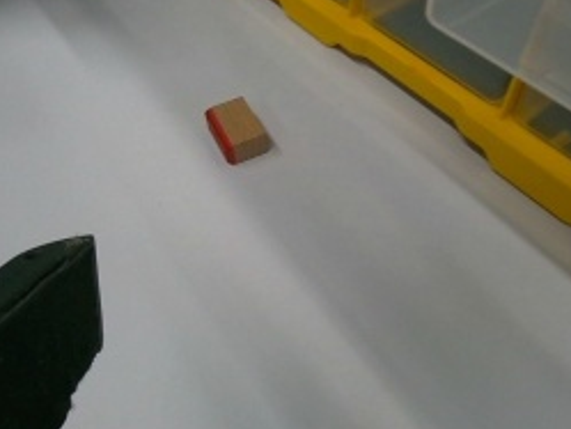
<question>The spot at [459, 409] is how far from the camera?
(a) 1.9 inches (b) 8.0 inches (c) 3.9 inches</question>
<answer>b</answer>
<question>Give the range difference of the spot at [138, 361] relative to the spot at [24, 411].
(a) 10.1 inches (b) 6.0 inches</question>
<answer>b</answer>
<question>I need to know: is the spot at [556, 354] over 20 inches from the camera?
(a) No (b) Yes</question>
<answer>a</answer>
